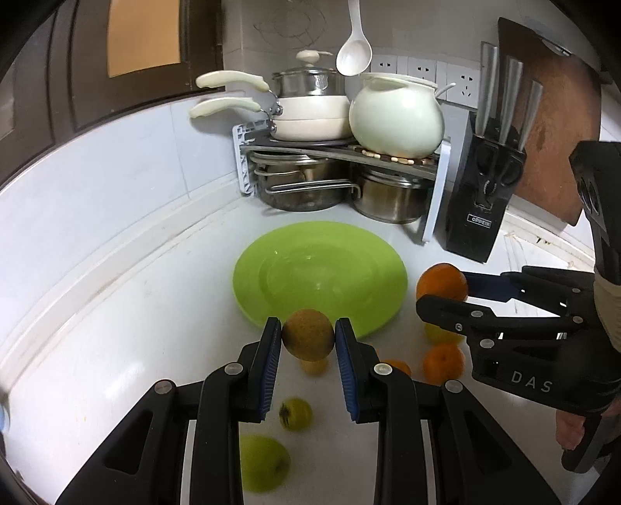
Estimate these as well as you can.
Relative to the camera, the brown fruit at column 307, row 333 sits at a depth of 4 in.
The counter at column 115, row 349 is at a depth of 9 in.
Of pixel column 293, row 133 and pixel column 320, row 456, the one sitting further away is pixel column 293, row 133.
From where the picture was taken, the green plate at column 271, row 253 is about 13 in away.
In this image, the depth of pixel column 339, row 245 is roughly 14 in.
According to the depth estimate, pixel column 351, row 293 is 11 in from the camera.
